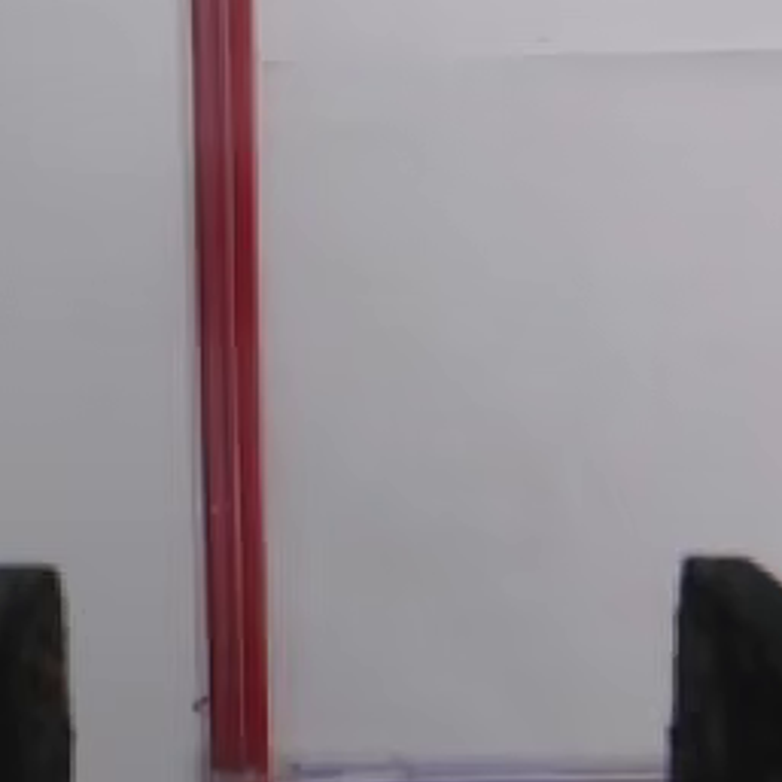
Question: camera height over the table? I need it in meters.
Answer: ~0.252 m

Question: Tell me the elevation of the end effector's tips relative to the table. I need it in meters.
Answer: ~0.138 m

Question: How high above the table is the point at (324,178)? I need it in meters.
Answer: ~0.000 m

